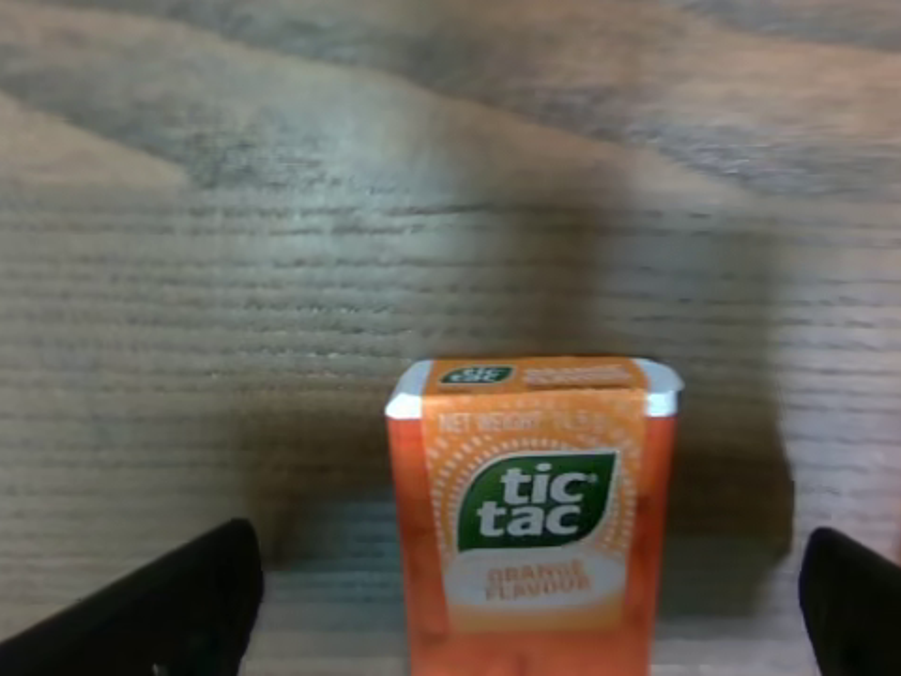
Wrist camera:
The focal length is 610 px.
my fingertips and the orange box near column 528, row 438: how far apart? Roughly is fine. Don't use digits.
twenty-eight millimetres
